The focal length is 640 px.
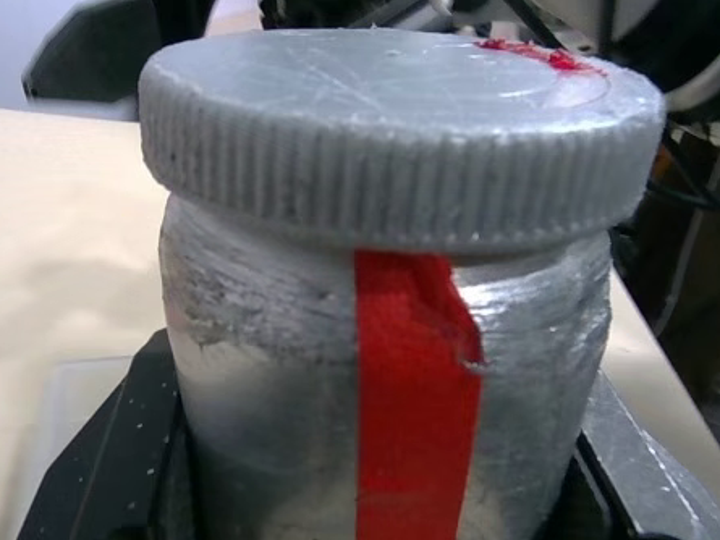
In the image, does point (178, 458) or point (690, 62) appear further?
point (690, 62)

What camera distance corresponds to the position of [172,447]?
2.46 inches

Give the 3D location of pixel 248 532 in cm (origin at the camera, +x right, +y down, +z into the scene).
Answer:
(-1.1, 2.7, 6.4)

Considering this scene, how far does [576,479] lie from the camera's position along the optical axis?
6.5 cm

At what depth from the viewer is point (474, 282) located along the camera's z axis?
55 millimetres

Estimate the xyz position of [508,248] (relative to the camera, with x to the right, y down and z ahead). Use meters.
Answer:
(0.012, -0.002, 0.054)

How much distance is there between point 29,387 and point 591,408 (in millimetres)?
276

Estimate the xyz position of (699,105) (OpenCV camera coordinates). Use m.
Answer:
(0.139, -0.067, 0.276)

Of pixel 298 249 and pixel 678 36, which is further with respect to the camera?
pixel 678 36

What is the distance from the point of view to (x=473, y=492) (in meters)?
0.059

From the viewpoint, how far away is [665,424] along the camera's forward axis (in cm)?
31.4

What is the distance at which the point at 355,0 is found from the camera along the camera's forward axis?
0.598 ft

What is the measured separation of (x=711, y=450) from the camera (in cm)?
30.1

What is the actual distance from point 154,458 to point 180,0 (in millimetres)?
169

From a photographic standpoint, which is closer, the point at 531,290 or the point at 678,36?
the point at 531,290

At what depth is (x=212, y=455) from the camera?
0.205ft

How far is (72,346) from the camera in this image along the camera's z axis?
312 millimetres

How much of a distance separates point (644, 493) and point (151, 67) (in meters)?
0.062

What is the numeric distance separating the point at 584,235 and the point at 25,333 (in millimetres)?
326

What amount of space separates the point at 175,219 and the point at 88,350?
0.282 metres

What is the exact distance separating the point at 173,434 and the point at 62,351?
27.6 centimetres
